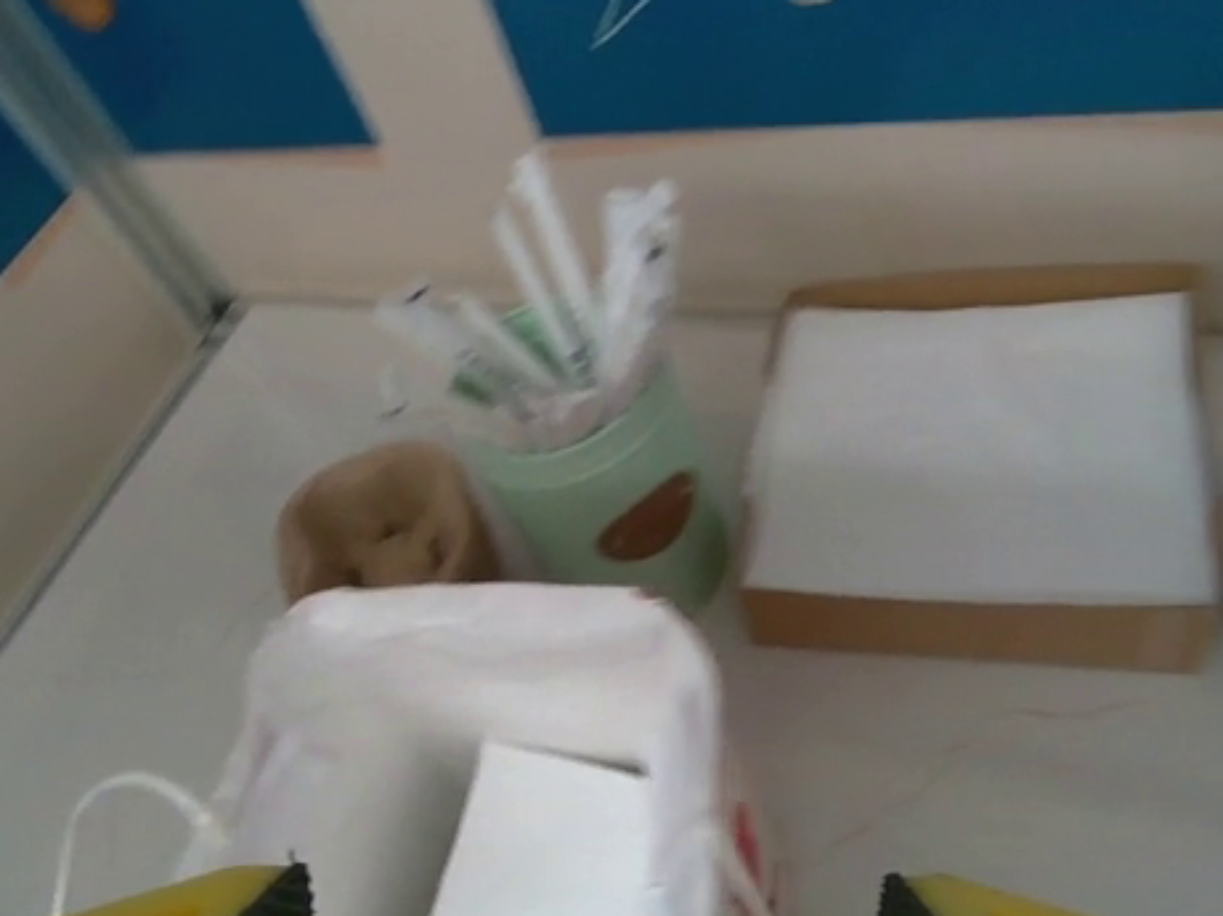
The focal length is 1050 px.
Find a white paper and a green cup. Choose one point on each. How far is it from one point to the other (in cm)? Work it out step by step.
White paper: at (972, 455), depth ≈ 51.5 cm
Green cup: at (614, 508), depth ≈ 48.2 cm
Difference in the image plane ≈ 18.1 cm
Depth difference = 51.5 − 48.2 = 3.3 cm
Distance = √(difference in the image plane² + depth difference²) = √(18.1² + 3.3²) = 18.4 cm
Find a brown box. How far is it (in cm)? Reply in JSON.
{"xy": [1136, 638], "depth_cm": 45.2}
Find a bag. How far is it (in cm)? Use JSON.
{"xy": [378, 694], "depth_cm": 32.2}
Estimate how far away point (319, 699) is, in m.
0.308
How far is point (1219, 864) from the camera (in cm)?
41.9
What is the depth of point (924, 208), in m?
0.588
